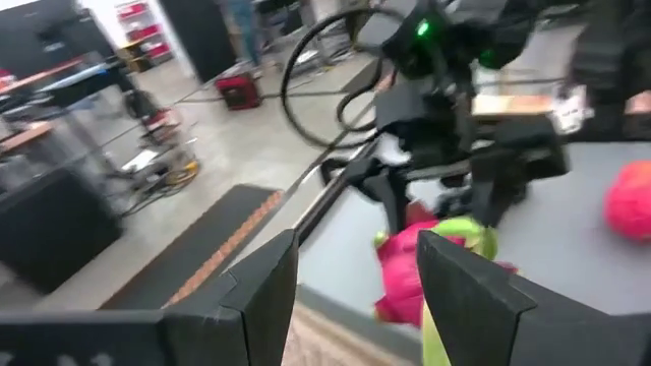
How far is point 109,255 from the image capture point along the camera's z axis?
2188mm

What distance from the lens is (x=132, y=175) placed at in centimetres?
278.8

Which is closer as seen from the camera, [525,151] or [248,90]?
[525,151]

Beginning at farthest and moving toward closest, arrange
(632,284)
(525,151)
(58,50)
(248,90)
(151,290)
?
(248,90), (58,50), (151,290), (632,284), (525,151)

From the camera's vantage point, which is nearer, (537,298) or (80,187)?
(537,298)

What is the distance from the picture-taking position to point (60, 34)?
244.0cm

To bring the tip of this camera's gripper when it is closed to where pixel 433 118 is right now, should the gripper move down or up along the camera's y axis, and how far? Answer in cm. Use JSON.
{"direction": "up", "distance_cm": 7.1}

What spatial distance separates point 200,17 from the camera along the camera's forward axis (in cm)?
457.7

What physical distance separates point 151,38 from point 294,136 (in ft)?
13.104

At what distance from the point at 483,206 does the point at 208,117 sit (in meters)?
4.063

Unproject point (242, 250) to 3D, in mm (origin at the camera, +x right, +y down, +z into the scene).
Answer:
(-480, 362, 1843)

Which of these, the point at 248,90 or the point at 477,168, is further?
the point at 248,90

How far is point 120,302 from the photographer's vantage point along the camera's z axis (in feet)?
5.848

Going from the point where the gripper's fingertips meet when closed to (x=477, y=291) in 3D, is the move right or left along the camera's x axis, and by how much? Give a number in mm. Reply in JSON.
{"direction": "right", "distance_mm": 22}

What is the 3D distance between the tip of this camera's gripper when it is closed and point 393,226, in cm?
18.7

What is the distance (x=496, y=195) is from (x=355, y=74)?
3628 mm

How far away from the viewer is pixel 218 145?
3.140 meters

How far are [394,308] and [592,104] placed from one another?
1.566 ft

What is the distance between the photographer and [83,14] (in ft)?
8.296

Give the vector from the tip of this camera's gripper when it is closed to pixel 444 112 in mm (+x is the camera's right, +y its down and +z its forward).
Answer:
(80, -77, 148)

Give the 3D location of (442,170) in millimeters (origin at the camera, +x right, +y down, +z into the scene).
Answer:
(101, -14, 291)

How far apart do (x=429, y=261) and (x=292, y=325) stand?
0.344 metres

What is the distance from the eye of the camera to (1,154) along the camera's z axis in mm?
1992

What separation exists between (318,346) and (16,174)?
3487mm

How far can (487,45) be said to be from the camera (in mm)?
298

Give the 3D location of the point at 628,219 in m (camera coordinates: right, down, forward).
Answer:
(0.316, 0.035, 0.344)

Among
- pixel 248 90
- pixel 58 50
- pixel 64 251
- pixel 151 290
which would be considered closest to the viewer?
pixel 151 290
